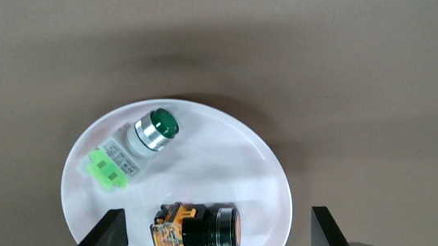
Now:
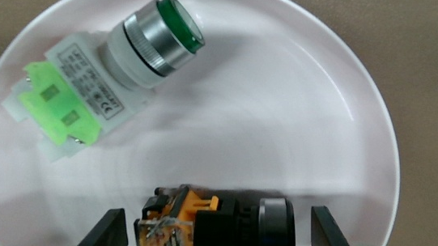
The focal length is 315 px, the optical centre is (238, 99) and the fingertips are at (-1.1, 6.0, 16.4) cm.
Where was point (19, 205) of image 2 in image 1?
[86, 218]
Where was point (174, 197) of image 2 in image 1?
[171, 210]
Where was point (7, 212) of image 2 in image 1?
[81, 222]
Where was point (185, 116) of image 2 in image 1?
[174, 164]
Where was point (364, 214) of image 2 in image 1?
[282, 213]
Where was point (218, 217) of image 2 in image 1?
[194, 221]
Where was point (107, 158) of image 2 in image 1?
[132, 190]
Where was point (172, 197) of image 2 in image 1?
[170, 210]
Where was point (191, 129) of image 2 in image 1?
[178, 171]
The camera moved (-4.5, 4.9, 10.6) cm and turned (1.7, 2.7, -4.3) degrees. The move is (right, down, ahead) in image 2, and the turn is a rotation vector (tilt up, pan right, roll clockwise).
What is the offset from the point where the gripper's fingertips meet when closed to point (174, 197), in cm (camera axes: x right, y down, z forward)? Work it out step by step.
Same point in image 1: (171, 210)
Lens distortion: small
Without the rotation = (171, 210) rotated by (-1.7, -2.7, 4.3) degrees = (146, 216)
Shift in x = 146 - 174 = -28 px
Pixels from centre = 146 - 238 = -92 px
Depth = (focal length · move right - pixels from centre · move ahead) / shift = (315 · (-4.5) - (-92) · 10.6) / (-28) = (-1417.5 - (-975.2)) / (-28) = -442.3 / (-28) = 15.8 cm
Right of the camera = (x - centre x) · depth / focal length = (174 - 238) · 15.8 / 315 = -3.2 cm
Down from the camera = (y - centre y) · depth / focal length = (197 - 99) · 15.8 / 315 = 4.9 cm
From the fingertips = (right, down, depth) - fingertips = (-3.2, 4.9, 15.8) - (-1.1, 6.0, 16.4) = (-2.1, -1.1, -0.6) cm
Is that point where the fingertips would close? maybe
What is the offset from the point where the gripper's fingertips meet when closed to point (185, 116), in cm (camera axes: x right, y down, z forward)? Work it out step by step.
Same point in image 1: (174, 164)
Lens distortion: small
Without the rotation = (174, 164) rotated by (-1.7, -2.7, 4.3) degrees = (153, 169)
Shift in y = 169 - 116 = 53 px
Pixels from centre = 169 - 99 = 70 px
Depth = (focal length · move down - pixels from centre · move ahead) / shift = (315 · 4.9 - 70 · 10.6) / 53 = (1543.5 - 742) / 53 = 801.5 / 53 = 15.1 cm
Right of the camera = (x - centre x) · depth / focal length = (185 - 238) · 15.1 / 315 = -2.5 cm
Down from the camera = (y - centre y) · depth / focal length = (116 - 99) · 15.1 / 315 = 0.8 cm
From the fingertips = (right, down, depth) - fingertips = (-2.5, 0.8, 15.1) - (-1.1, 6.0, 16.4) = (-1.4, -5.2, -1.3) cm
Is that point where the fingertips would close? no
